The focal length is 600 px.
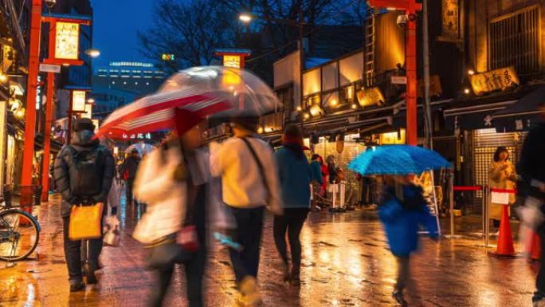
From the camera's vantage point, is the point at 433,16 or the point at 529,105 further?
the point at 433,16

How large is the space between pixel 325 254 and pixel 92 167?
4451 mm

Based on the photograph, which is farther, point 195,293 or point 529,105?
point 529,105

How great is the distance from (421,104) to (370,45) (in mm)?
4442

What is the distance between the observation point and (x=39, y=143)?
109ft

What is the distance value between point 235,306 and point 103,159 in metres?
2.52

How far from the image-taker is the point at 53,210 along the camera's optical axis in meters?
20.5

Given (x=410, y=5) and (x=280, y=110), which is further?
(x=280, y=110)

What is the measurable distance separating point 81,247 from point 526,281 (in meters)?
5.98

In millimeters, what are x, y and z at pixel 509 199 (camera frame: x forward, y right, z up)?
(11547, 4595, -896)

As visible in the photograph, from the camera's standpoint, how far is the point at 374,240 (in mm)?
12062

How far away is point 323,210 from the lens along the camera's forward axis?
20.0 metres

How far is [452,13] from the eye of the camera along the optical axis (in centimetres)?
1866

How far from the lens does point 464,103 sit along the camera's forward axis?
17.7m

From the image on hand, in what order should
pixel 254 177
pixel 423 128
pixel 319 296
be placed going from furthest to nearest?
pixel 423 128
pixel 319 296
pixel 254 177

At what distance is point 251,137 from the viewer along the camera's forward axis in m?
5.74

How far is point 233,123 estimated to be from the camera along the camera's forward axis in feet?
19.3

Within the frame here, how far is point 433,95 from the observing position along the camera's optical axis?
19547 millimetres

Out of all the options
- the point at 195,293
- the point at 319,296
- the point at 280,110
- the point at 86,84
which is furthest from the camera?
the point at 86,84

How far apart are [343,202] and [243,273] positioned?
1447 centimetres

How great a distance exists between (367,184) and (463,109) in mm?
5650

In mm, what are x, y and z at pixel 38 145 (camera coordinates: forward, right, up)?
(33219, -13042, 444)

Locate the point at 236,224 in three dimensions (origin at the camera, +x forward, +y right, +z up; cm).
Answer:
(562, -34, -67)
